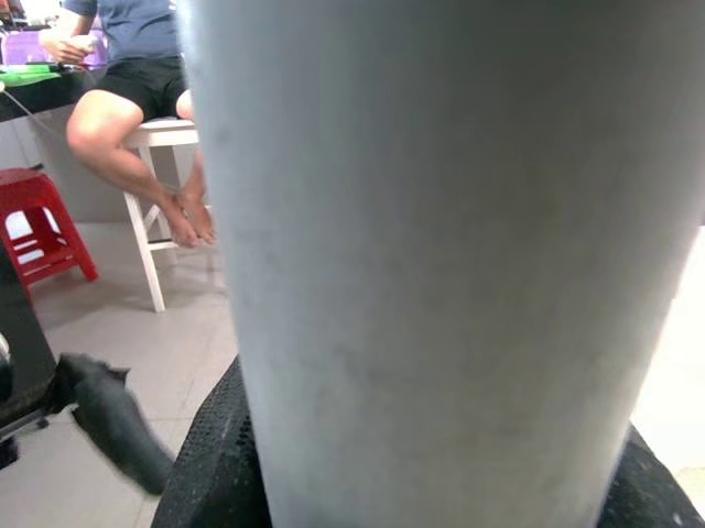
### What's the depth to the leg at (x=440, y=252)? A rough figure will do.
about 5 cm

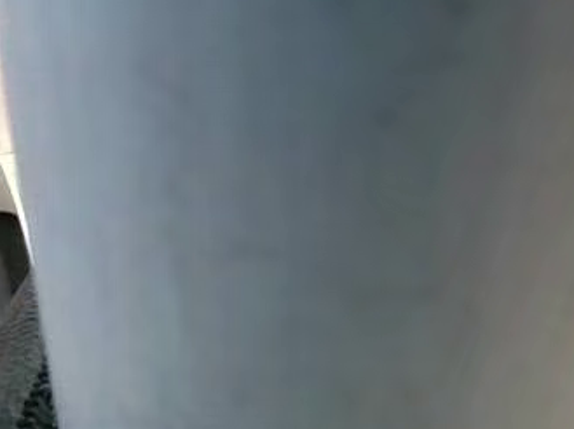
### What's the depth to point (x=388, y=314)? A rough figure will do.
about 5 cm

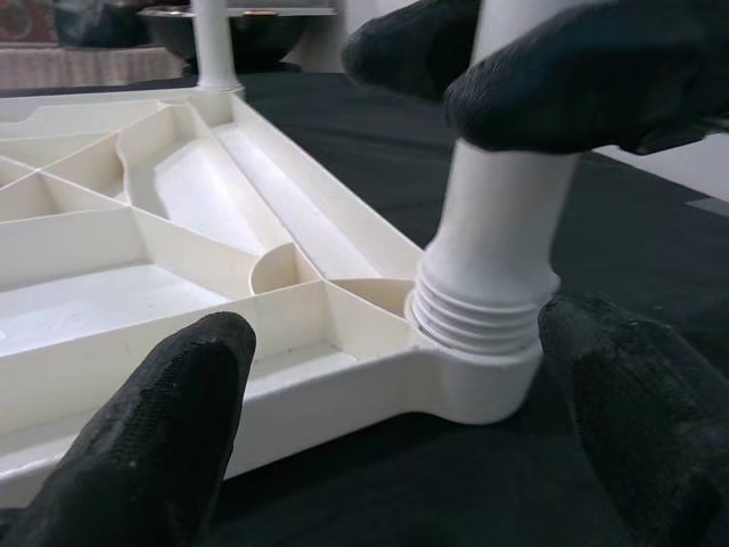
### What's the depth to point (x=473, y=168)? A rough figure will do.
about 15 cm

